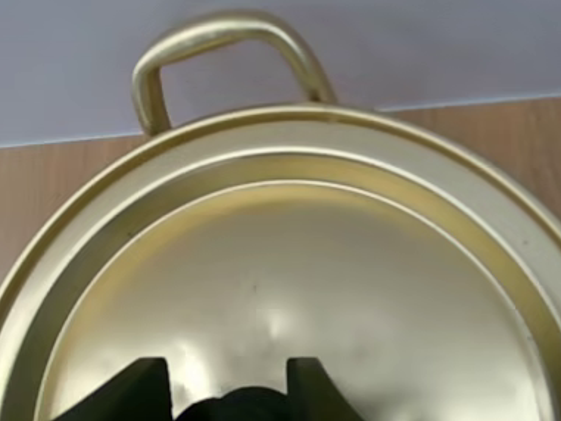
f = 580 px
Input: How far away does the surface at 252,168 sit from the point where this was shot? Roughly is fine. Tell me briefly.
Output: From the viewpoint of this photo, the surface at 252,168 is 15cm away.
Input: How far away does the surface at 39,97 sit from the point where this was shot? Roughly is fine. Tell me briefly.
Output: From the viewpoint of this photo, the surface at 39,97 is 23cm away.
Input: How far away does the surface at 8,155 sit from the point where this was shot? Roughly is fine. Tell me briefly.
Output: From the viewpoint of this photo, the surface at 8,155 is 28cm away.
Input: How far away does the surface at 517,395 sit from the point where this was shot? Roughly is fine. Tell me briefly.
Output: From the viewpoint of this photo, the surface at 517,395 is 13cm away.
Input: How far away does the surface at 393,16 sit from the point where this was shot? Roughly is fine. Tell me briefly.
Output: From the viewpoint of this photo, the surface at 393,16 is 17cm away.
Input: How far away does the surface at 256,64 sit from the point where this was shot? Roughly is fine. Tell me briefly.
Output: From the viewpoint of this photo, the surface at 256,64 is 21cm away.
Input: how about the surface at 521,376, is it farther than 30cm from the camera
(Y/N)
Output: N
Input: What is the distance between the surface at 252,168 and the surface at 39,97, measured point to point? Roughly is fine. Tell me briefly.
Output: The vector from the surface at 252,168 to the surface at 39,97 has a length of 13cm.
